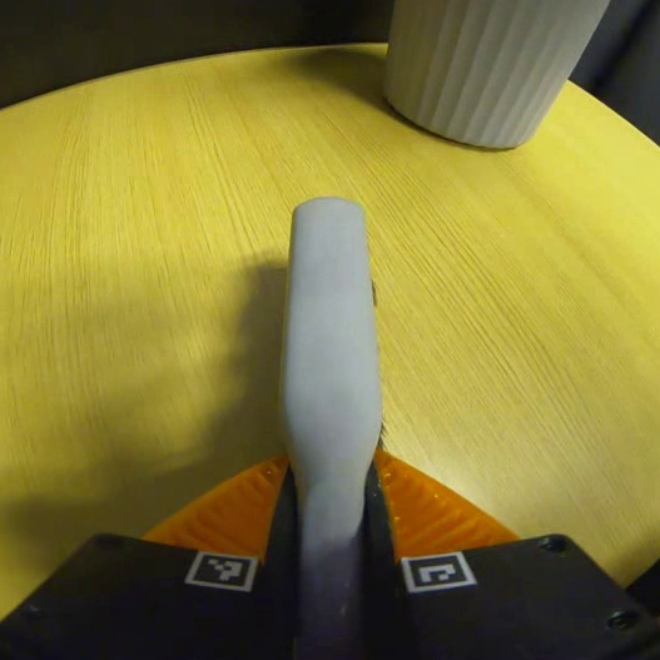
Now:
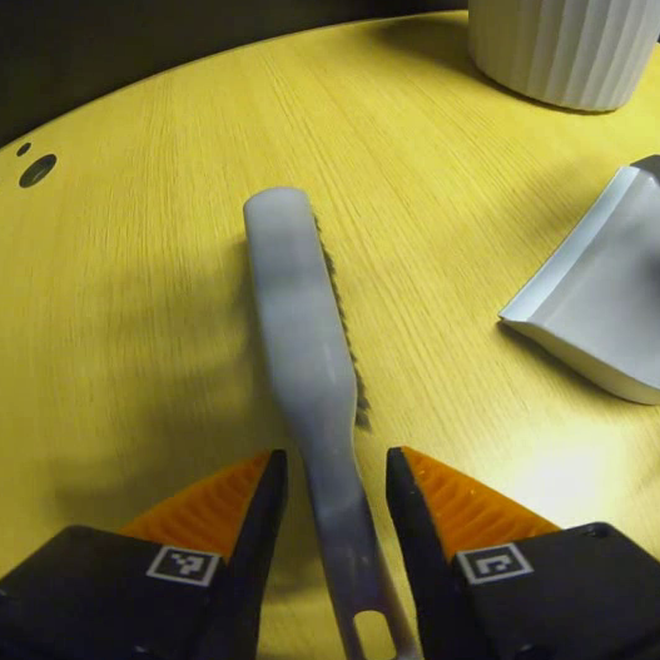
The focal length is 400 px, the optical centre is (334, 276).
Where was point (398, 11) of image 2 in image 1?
[320, 41]
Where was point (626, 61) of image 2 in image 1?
[531, 101]
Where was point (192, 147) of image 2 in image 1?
[103, 160]
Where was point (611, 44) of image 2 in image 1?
[518, 84]
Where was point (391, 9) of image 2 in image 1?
[313, 38]
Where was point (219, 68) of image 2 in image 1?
[140, 83]
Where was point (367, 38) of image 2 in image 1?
[285, 65]
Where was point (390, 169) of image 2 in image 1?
[289, 194]
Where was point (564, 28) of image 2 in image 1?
[475, 68]
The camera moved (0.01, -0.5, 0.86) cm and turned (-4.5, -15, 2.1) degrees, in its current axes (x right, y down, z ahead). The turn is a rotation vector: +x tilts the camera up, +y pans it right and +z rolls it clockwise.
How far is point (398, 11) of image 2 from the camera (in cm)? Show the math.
Same point in image 1: (320, 41)
Lens distortion: too large to triangulate
Depth ≈ 36.9 cm
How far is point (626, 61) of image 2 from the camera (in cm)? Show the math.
Same point in image 1: (531, 101)
Lens distortion: too large to triangulate
Depth ≈ 20.0 cm
